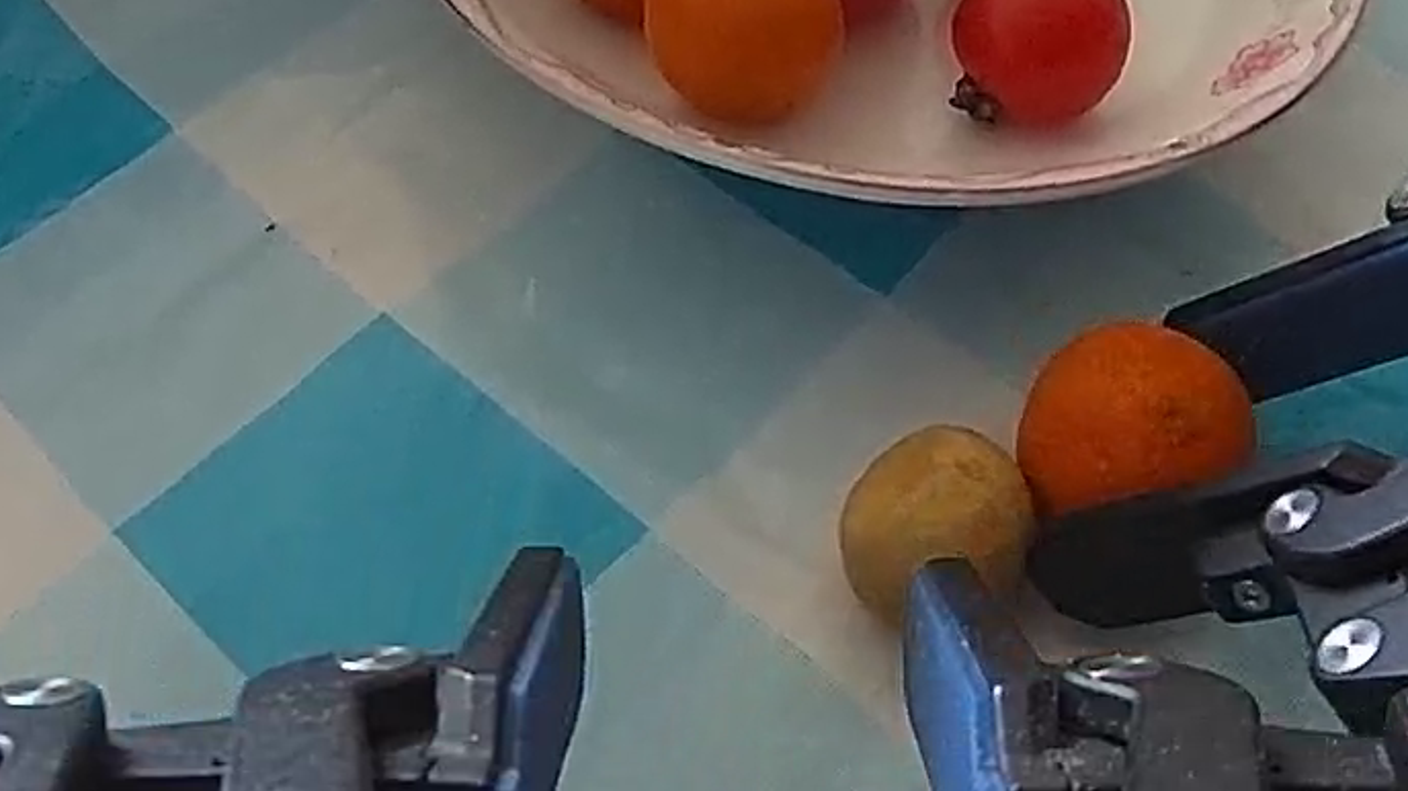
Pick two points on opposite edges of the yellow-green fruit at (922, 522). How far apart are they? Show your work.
Physical size ≈ 2.7 cm
Endpoints: (840, 554), (1026, 484)
Apparent size = √((1026 − 840)² + (554 − 484)²) = 199 px
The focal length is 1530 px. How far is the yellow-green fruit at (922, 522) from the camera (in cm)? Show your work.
Depth = focal length × physical size / apparent size = 1530 × 2.7 / 199 = 20.8 cm
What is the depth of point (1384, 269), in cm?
19.2
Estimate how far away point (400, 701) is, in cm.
10.6
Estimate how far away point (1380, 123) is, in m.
0.270
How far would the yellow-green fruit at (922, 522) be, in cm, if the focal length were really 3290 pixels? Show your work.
Depth = focal length × physical size / apparent size = 3290 × 2.7 / 199 = 44.6 cm
